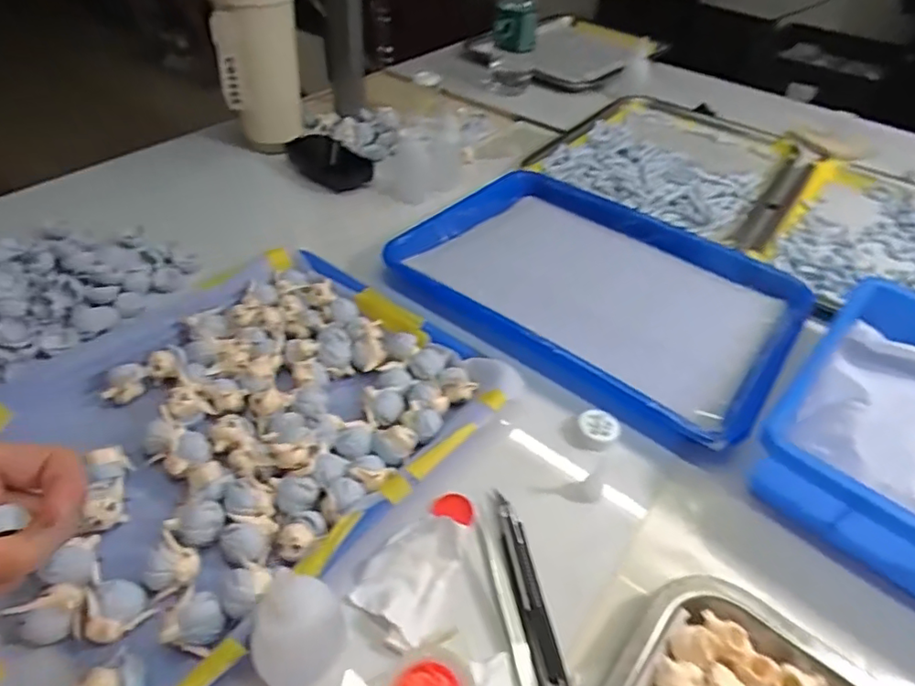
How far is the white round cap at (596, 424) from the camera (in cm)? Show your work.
Endpoints: (577, 425), (620, 425)
Physical size ≈ 3.1 cm
Size in pixels = 620 − 577 = 43 px
Focal length ≈ 570 px
Depth = focal length × physical size ÷ size in pixels = 570 × 3.1 ÷ 43 = 41.1 cm
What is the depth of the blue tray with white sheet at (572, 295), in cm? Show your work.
Endpoints: (385, 243), (753, 427)
Physical size ≈ 38.1 cm
Size in pixels = √((753 − 385)² + (427 − 243)²) = 411 px
Depth = focal length × physical size ÷ size in pixels = 570 × 38.1 ÷ 411 = 52.8 cm
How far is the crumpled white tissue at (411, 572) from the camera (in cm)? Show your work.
Endpoints: (469, 499), (386, 643)
Physical size ≈ 9.6 cm
Size in pixels = √((469 − 386)² + (643 − 499)²) = 166 px
Depth = focal length × physical size ÷ size in pixels = 570 × 9.6 ÷ 166 = 33.0 cm
